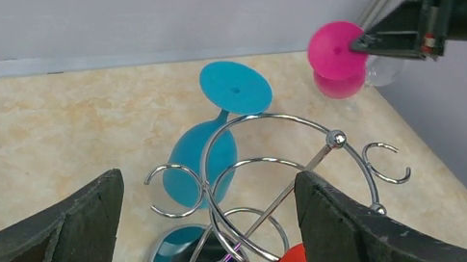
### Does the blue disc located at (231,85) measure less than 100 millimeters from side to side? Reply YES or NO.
YES

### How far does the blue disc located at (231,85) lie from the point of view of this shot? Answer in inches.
14.8 inches

